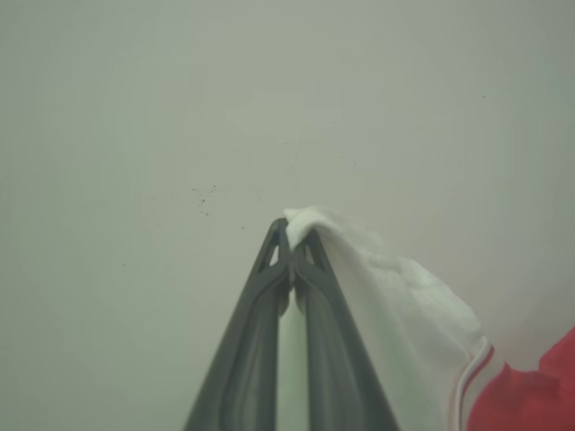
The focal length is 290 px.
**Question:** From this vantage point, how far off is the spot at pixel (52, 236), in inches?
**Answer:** 12.0 inches

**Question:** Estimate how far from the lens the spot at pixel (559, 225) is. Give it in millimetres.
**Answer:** 363 millimetres

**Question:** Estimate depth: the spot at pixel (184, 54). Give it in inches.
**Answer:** 13.8 inches

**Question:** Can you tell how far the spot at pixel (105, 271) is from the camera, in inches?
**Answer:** 11.9 inches

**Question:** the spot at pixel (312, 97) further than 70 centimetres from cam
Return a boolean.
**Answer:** false

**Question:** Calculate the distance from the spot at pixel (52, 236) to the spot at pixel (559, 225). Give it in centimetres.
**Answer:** 61.0 centimetres

